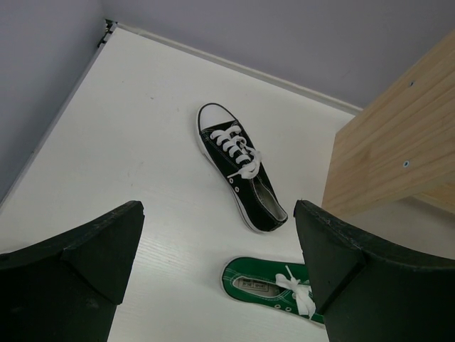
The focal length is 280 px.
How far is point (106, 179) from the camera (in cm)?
46.1
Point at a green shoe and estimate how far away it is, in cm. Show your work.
Location: (250, 279)
Opposite edges: (270, 306), (282, 262)
Size in pixels = √((282 - 270)² + (306 - 262)²) = 46 px
Physical size ≈ 6.8 cm
Distance from the camera = focal length · physical size / size in pixels = 280 · 6.8 / 46 = 41.4 cm
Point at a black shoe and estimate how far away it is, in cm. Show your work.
Location: (225, 142)
Opposite edges: (202, 106), (276, 227)
Size in pixels = √((276 - 202)² + (227 - 106)²) = 142 px
Physical size ≈ 24.5 cm
Distance from the camera = focal length · physical size / size in pixels = 280 · 24.5 / 142 = 48.3 cm
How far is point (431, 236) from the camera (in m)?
0.538
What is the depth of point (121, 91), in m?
0.522
